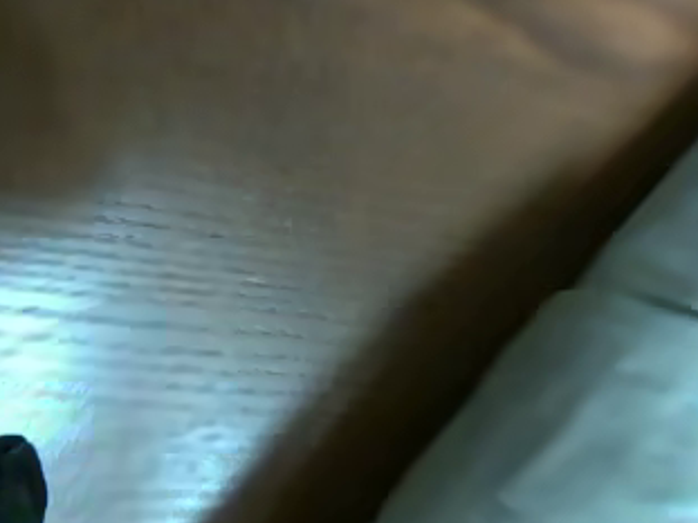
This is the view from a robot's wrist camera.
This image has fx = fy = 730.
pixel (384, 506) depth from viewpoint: 17.8 cm
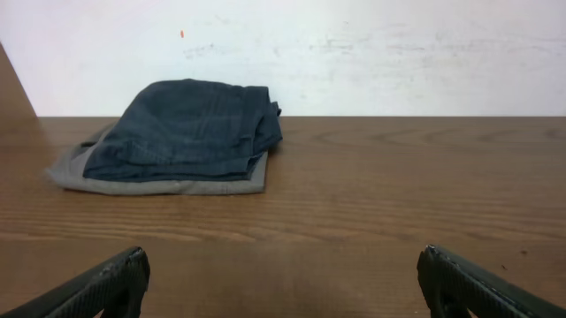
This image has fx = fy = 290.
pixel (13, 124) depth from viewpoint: 57.7 cm
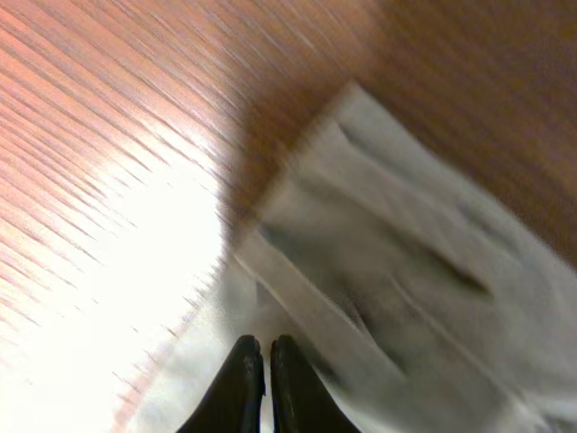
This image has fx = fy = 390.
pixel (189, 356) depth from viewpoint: 12.3 cm
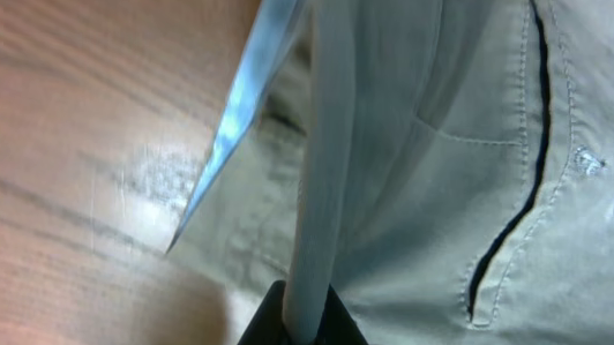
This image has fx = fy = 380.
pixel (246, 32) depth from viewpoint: 18.7 cm
